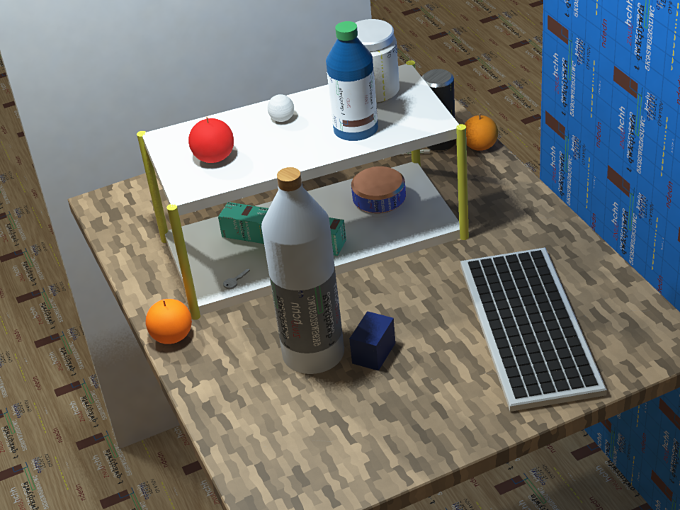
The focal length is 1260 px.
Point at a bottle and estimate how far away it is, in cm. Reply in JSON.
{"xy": [351, 86], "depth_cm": 174.2}
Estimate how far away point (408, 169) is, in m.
2.053
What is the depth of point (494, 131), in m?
2.078
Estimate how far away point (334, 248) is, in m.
1.892
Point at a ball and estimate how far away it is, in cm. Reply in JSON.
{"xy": [280, 108], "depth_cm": 182.7}
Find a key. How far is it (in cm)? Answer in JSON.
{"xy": [233, 281], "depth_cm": 187.0}
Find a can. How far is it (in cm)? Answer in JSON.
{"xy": [378, 190], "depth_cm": 195.9}
